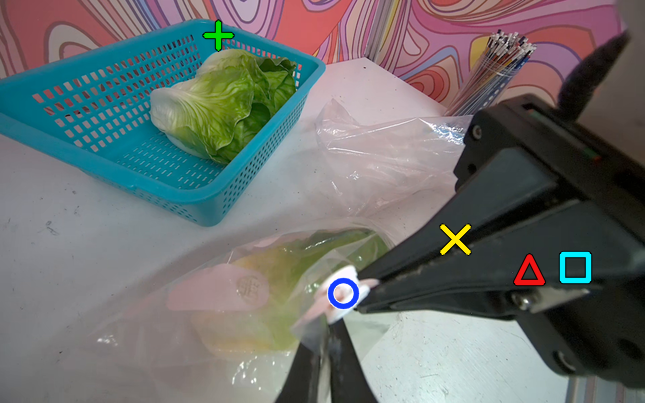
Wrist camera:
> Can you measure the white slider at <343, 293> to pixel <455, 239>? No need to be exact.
46 millimetres
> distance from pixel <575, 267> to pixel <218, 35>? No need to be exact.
548 millimetres
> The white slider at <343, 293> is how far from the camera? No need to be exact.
83 millimetres
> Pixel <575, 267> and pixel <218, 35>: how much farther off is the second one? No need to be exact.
361 millimetres
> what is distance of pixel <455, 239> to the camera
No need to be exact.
84 millimetres
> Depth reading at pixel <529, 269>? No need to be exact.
71 millimetres
